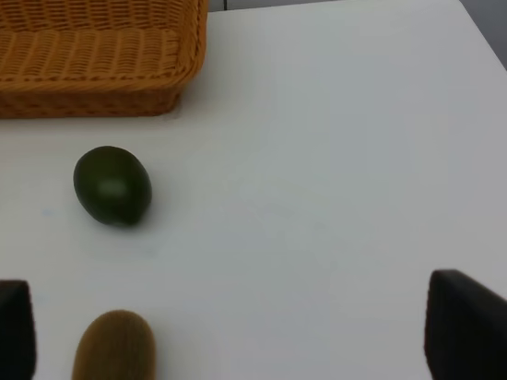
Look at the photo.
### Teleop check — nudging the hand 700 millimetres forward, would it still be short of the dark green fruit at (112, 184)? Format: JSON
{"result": false}

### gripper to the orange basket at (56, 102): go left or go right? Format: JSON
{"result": "left"}

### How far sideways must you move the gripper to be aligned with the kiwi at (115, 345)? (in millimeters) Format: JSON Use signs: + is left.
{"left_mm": 63}

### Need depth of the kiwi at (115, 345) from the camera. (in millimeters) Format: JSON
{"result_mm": 350}

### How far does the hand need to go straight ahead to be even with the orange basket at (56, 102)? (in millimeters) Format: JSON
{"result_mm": 415}

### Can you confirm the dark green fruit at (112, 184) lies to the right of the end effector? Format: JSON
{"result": false}

